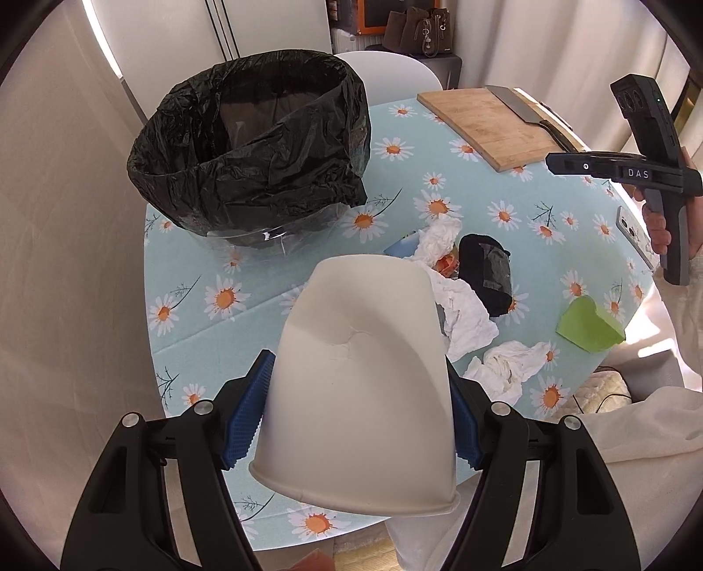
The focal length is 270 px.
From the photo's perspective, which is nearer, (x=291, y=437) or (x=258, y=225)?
(x=291, y=437)

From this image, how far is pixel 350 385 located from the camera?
86mm

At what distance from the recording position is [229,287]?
0.32 m

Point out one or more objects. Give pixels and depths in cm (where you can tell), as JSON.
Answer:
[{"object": "black bag", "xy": [251, 145], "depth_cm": 15.4}, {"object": "black wad", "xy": [488, 268], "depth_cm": 24.8}, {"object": "green wrapper", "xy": [589, 325]}, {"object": "white paper cup", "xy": [360, 395], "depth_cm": 8.3}, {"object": "phone", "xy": [633, 235]}]

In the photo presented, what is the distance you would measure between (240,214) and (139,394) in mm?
517

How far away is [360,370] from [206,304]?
29.3cm

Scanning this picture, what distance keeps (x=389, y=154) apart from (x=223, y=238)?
29.3cm

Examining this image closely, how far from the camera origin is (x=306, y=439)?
78mm

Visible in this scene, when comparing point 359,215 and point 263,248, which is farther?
point 359,215

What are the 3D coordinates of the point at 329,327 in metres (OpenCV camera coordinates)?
(-0.008, 0.016, 0.104)

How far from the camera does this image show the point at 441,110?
42.0 cm

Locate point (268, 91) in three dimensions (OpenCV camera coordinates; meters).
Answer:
(-0.113, -0.267, 0.290)

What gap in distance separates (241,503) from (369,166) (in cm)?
48.7

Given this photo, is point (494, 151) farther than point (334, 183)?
Yes

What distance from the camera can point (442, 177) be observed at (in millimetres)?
369

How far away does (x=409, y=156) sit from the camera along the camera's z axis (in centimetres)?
39.1

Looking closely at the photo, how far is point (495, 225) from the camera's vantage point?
332 millimetres

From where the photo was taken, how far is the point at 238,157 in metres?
0.16
